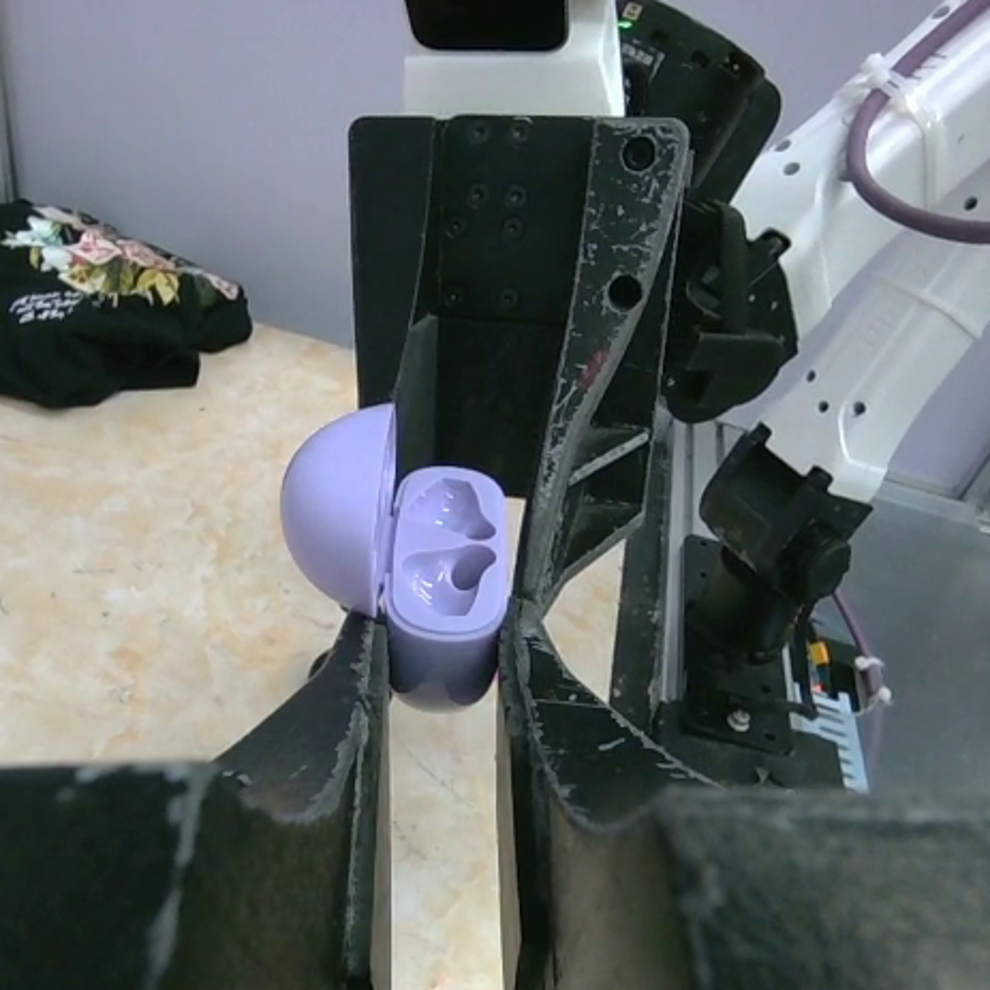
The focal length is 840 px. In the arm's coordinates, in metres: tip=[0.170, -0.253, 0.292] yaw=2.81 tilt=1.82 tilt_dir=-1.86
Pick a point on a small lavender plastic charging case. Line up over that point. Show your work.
Small lavender plastic charging case: at (415, 550)
Going straight down, the gripper lands at: (452, 621)
Gap right in the image ≈ -0.009 m
Gap up in the image ≈ -0.002 m
Image right, in the arm's axes = (cos(yaw), sin(yaw)) = (cos(2.81), sin(2.81)) = (-0.946, 0.326)
Image up, in the arm's axes = (-sin(yaw), cos(yaw)) = (-0.326, -0.946)
Move = gap right × image right + gap up × image up = -0.009 × (-0.946, 0.326) + (-0.002) × (-0.326, -0.946) = (0.009, -0.001) m
Target = tip + move = (0.170, -0.253) + (0.009, -0.001) = (0.179, -0.254) m
Length of the move = √(0.009² + (-0.001)²) = 0.009 m
Lined up already (within 0.02 m)? 0.009 < 0.02, so yes
